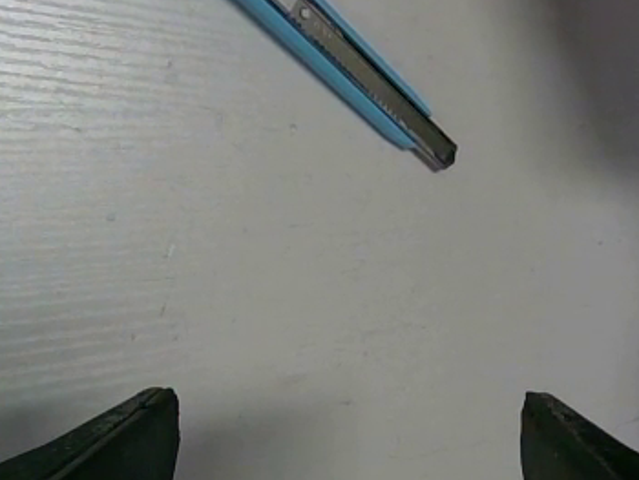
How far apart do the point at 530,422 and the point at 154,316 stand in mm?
123

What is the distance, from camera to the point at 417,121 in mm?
257

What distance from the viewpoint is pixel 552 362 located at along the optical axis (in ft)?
1.008

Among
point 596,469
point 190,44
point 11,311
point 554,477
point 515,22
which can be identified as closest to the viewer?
point 596,469

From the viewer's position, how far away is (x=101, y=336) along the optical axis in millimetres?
208

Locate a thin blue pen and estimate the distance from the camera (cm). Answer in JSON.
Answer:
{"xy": [294, 10], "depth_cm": 22.9}

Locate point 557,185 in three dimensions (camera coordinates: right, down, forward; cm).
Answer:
(10.1, -2.3, 30.3)

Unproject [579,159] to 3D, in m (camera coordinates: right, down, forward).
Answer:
(0.113, -0.035, 0.309)

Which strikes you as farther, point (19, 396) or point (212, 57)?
point (212, 57)

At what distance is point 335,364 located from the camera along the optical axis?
0.250m

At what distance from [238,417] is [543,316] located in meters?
0.145

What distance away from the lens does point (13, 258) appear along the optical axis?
0.645 ft

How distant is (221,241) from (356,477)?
0.101 metres

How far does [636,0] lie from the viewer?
0.322 m

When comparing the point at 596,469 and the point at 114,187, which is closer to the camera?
the point at 596,469

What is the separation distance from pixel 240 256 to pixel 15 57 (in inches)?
3.21

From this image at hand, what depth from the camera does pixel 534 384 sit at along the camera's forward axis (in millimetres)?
302

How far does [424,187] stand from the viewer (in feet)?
0.873
